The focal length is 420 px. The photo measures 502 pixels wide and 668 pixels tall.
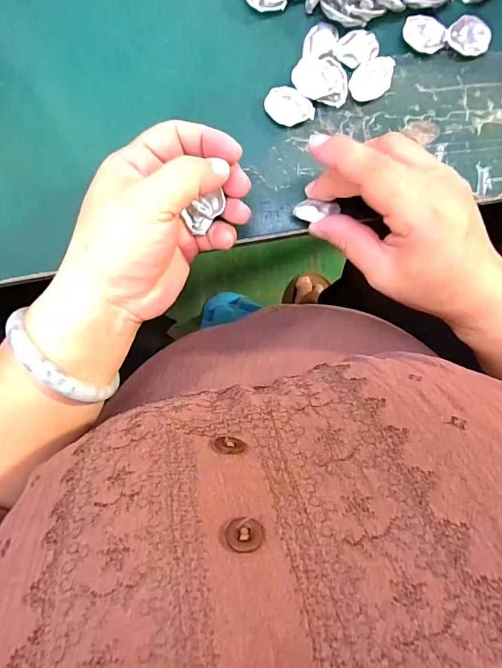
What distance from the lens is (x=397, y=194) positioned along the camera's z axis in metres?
0.199

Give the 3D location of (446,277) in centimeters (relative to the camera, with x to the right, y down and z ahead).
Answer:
(10.2, -2.9, 21.5)

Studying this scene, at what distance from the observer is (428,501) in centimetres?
14.6

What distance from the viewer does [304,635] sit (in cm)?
12.3

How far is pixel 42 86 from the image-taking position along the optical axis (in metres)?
0.274

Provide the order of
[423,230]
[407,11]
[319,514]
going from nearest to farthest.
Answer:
[319,514] → [423,230] → [407,11]

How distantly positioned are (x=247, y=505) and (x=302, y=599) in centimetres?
3.5

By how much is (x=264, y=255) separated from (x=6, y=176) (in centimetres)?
71.4

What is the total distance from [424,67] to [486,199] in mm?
92

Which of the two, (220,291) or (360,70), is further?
(220,291)

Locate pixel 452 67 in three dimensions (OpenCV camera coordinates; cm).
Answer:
(12.7, -16.8, 25.8)

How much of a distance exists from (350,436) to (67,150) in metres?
0.256

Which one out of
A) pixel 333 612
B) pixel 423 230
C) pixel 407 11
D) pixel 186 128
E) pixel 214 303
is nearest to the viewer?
pixel 333 612

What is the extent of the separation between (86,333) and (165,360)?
0.368 feet

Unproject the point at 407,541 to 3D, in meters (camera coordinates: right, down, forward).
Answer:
(0.052, 0.069, 0.139)

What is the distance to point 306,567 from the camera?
0.447 ft

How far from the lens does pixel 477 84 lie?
257 mm

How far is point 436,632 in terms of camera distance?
0.120 metres

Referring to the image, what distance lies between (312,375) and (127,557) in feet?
0.393

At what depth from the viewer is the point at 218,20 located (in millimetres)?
265

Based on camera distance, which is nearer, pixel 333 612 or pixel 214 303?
pixel 333 612

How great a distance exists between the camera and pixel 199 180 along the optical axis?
0.207m

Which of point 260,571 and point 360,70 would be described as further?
point 360,70
